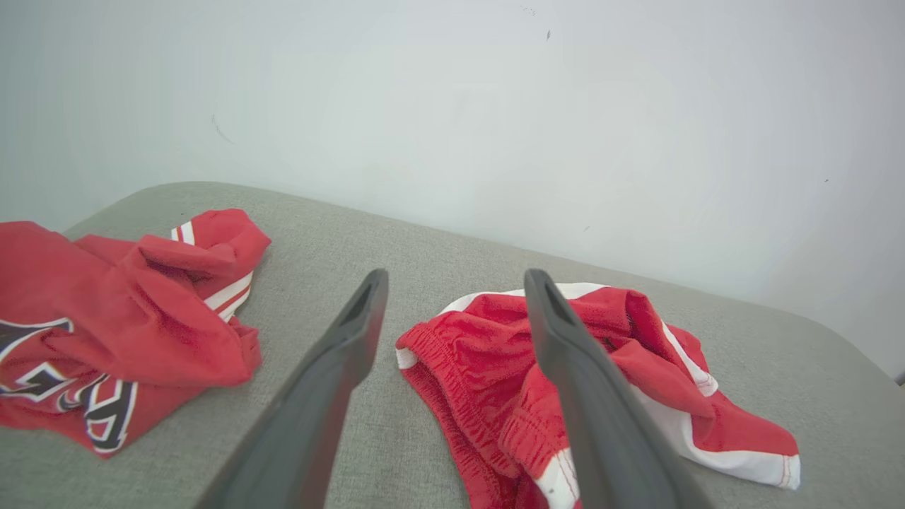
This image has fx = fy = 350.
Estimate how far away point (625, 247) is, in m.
0.592
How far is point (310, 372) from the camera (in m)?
0.070
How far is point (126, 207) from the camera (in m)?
0.329
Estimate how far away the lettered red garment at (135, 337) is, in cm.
17.1
